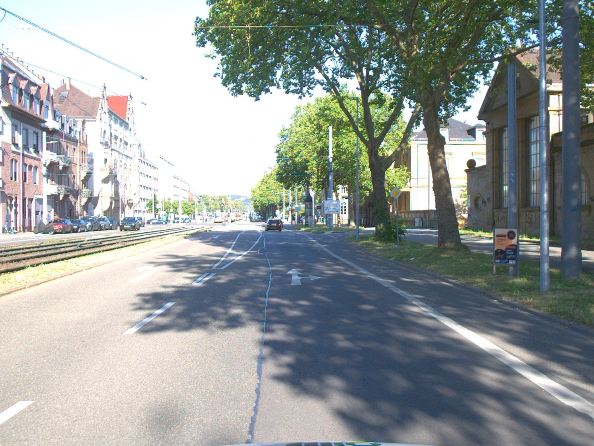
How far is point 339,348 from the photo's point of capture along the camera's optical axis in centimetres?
732

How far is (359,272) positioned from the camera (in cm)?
1849

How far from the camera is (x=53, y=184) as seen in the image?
7208 cm

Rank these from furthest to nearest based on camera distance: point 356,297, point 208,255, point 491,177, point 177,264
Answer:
point 491,177 > point 208,255 > point 177,264 > point 356,297

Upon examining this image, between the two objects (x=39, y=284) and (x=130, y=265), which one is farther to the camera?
(x=130, y=265)

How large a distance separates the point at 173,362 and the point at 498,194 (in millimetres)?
38040

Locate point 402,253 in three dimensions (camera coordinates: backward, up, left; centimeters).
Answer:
(-2455, -119, -433)

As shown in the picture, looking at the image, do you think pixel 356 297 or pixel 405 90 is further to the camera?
pixel 405 90

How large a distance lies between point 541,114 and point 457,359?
7.14m

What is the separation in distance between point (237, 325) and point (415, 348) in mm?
2777

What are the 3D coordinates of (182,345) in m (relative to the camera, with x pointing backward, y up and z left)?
(-7.36, -1.42, 1.40)

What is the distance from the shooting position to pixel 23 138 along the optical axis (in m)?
62.5

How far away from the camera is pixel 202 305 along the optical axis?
10706mm

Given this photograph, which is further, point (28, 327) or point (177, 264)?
point (177, 264)

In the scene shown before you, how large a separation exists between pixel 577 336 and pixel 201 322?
5.50 m

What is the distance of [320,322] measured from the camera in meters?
9.19

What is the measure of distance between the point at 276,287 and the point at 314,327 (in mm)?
5195

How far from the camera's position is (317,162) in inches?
2685

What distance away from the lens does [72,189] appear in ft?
262

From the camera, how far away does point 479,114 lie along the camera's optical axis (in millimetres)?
42416

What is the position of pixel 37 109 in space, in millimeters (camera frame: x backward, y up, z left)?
(-66705, 12019, 28824)

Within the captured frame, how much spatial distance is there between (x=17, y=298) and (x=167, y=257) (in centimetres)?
1194

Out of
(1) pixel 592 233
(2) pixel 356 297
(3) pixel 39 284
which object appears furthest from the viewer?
(1) pixel 592 233
